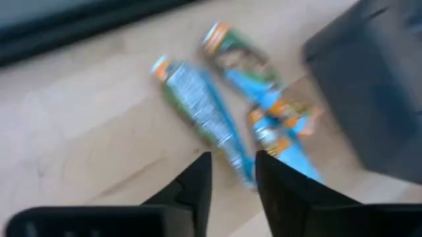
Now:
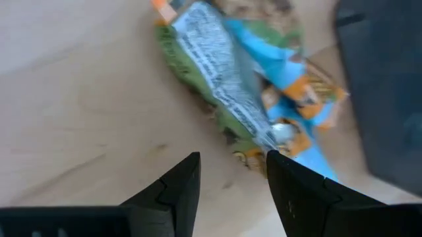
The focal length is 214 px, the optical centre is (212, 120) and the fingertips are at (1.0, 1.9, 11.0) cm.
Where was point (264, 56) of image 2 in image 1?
[251, 90]
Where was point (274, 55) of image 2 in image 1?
[258, 89]
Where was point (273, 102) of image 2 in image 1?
[260, 117]
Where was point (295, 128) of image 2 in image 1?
[279, 133]
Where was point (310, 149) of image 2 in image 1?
[291, 148]
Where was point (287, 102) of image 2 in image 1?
[274, 118]
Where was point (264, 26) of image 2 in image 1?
[249, 73]
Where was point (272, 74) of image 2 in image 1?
[257, 100]
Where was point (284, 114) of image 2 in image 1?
[272, 127]
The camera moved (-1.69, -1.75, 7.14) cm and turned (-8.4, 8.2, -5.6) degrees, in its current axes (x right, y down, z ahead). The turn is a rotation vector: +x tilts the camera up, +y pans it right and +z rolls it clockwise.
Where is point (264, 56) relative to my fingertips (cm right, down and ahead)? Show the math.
Same point in image 1: (251, 90)
Lens distortion: small
Corrected for the turn = (251, 90) rotated by (8.4, -8.2, 5.6) degrees = (225, 60)
Parallax in x = 225 - 264 = -39 px
Pixels from centre = 225 - 212 = 13 px
Depth = (focal length × move right - pixels from centre × move ahead) / parallax = (214 × (-1.69) - 13 × 7.14) / (-39) = (-361.66 - 92.82) / (-39) = -454.48 / (-39) = 11.7 cm
Right of the camera = (x - centre x) × depth / focal length = (264 - 212) × 11.7 / 214 = 2.8 cm
Down from the camera = (y - centre y) × depth / focal length = (56 - 120) × 11.7 / 214 = -3.5 cm
Offset = (right, down, depth) - fingertips = (2.8, -3.5, 11.7) - (1.0, 1.9, 11.0) = (1.8, -5.4, 0.7) cm
Would the fingertips close on that exact spot? no
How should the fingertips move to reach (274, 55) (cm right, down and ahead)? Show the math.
Same point in image 1: (258, 89)
Lens distortion: small
Corrected for the turn = (258, 89) rotated by (8.4, -8.2, 5.6) degrees = (232, 60)
Parallax in x = 232 - 274 = -42 px
Pixels from centre = 232 - 212 = 20 px
Depth = (focal length × move right - pixels from centre × move ahead) / parallax = (214 × (-1.69) - 20 × 7.14) / (-42) = (-361.66 - 142.8) / (-42) = -504.46 / (-42) = 12.0 cm
Right of the camera = (x - centre x) × depth / focal length = (274 - 212) × 12.0 / 214 = 3.5 cm
Down from the camera = (y - centre y) × depth / focal length = (55 - 120) × 12.0 / 214 = -3.6 cm
Offset = (right, down, depth) - fingertips = (3.5, -3.6, 12.0) - (1.0, 1.9, 11.0) = (2.5, -5.5, 1.0) cm
Would the fingertips close on that exact spot? no
